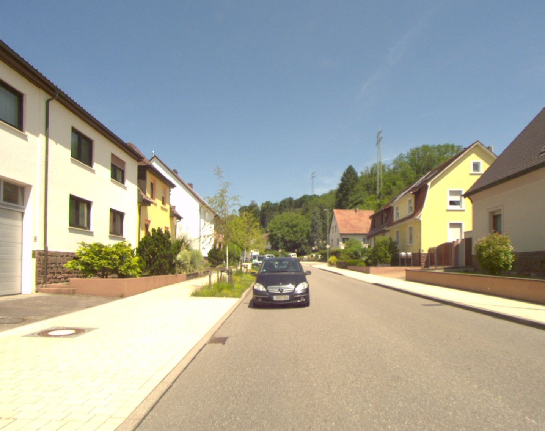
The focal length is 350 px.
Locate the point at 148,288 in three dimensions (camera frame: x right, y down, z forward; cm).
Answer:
(-508, 302, 1400)

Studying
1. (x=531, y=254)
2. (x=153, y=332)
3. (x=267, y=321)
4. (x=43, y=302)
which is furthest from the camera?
(x=531, y=254)

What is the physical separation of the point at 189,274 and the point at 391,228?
71.8 feet

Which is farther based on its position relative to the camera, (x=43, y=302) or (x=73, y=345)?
(x=43, y=302)

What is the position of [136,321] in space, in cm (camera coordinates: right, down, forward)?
(-337, 264, 839)

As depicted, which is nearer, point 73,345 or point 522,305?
point 73,345

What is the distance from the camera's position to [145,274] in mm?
16972

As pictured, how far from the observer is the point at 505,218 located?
1668 cm

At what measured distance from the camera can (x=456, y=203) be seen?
1195 inches

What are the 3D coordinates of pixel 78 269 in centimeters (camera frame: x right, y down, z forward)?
(-683, 195, 1221)

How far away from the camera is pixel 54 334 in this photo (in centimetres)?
701

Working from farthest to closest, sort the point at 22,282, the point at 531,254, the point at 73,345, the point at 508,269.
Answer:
the point at 531,254 → the point at 508,269 → the point at 22,282 → the point at 73,345

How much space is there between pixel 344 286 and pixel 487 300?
8.41 metres

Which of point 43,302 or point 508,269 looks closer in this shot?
point 43,302

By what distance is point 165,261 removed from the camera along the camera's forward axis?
55.4 feet

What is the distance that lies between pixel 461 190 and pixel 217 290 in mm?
22468

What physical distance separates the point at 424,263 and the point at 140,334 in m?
24.8

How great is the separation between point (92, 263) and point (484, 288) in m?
14.1

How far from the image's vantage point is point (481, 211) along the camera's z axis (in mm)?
18871

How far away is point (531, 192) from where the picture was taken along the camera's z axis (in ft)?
49.3

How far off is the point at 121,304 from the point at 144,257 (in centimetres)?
632

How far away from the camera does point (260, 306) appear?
399 inches

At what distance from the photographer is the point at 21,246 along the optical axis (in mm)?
11570
